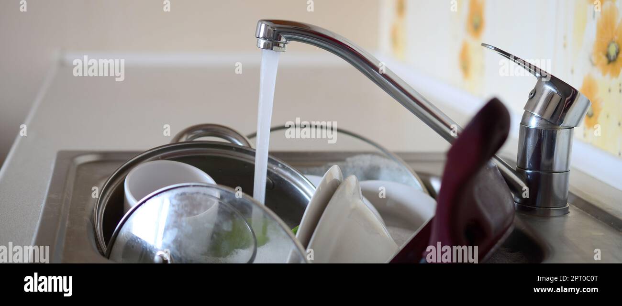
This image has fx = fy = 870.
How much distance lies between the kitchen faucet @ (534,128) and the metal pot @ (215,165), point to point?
38.7 cm
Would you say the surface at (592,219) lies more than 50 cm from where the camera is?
yes
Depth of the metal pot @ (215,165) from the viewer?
107.6 cm
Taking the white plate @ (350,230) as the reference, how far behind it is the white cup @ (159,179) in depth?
16.2 cm
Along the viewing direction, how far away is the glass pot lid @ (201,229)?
78.6 cm
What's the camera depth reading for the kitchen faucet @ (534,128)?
94.3 cm
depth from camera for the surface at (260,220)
77.5 cm
